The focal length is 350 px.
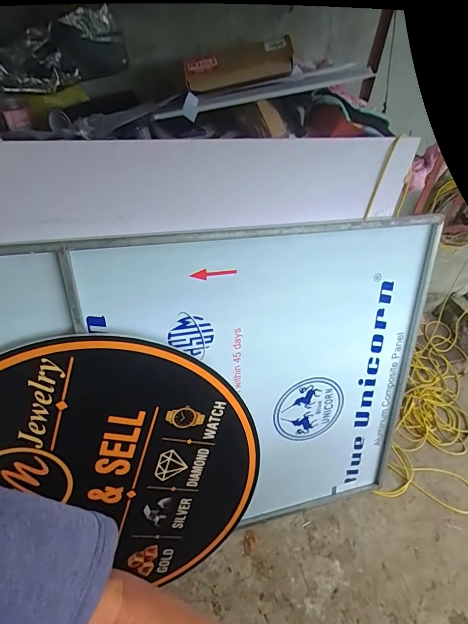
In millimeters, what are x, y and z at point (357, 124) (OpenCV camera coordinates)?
(309, -471, 890)

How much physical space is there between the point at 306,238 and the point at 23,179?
0.624 meters

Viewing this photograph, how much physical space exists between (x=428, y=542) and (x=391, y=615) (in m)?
0.291

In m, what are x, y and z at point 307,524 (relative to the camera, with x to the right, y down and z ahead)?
(0.270, 0.788, 1.311)

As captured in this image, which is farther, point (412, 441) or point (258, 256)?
point (412, 441)

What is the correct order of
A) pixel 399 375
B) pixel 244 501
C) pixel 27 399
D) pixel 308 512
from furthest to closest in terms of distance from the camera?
pixel 308 512
pixel 399 375
pixel 244 501
pixel 27 399

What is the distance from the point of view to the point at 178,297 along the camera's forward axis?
879mm

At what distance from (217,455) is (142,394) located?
0.332 m

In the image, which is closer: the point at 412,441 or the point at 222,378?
the point at 222,378

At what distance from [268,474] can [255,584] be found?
1.122 ft

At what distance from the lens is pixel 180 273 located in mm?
850

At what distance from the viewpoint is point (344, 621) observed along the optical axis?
3.634 ft

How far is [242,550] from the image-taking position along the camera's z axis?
1237 millimetres

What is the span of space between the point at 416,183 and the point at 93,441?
3.487 feet

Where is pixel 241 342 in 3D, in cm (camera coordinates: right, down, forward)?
(2.1, 8.6, 98.8)

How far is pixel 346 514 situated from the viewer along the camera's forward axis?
1.354 meters

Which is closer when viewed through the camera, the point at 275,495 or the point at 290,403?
the point at 290,403

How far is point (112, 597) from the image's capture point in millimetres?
326

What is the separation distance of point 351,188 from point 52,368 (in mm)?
842

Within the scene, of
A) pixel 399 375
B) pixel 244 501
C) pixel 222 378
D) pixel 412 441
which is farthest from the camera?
pixel 412 441

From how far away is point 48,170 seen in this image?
26.02 inches

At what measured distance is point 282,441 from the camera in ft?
3.904

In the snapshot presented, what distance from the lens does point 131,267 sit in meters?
0.802
